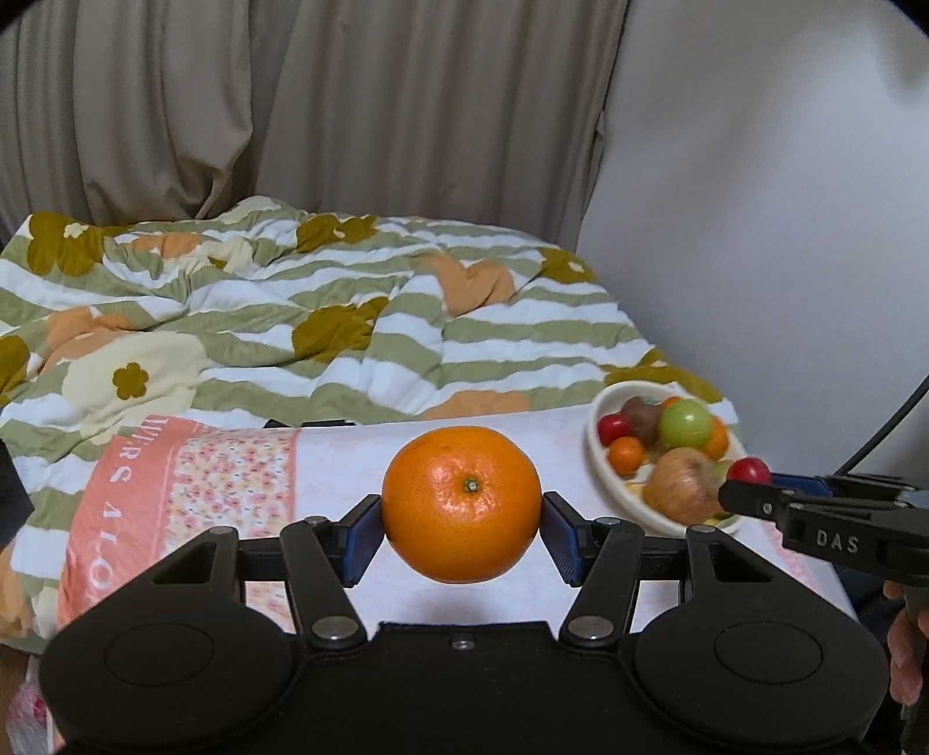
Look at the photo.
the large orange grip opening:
2.0 in
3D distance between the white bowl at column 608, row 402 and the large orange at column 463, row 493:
13.3 in
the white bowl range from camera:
17.0 in
